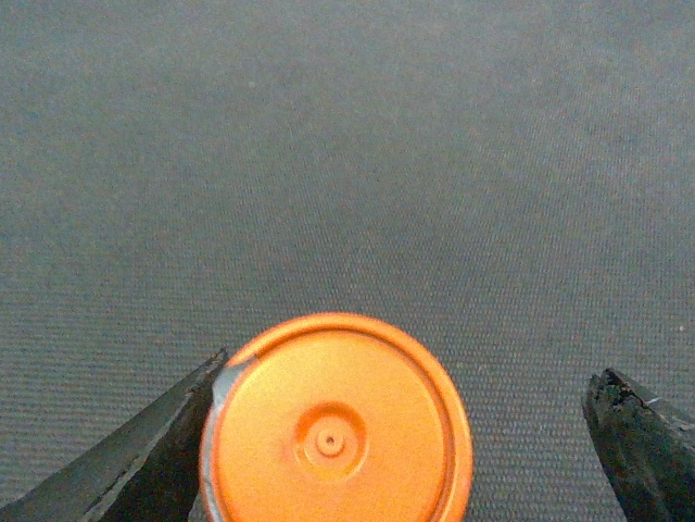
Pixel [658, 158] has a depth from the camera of 22 centimeters.
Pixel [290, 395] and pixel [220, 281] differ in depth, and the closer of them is pixel [290, 395].
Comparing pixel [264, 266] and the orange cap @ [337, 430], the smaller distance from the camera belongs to the orange cap @ [337, 430].
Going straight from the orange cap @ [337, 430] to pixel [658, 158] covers 23 centimeters.
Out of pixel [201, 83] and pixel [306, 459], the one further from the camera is pixel [201, 83].
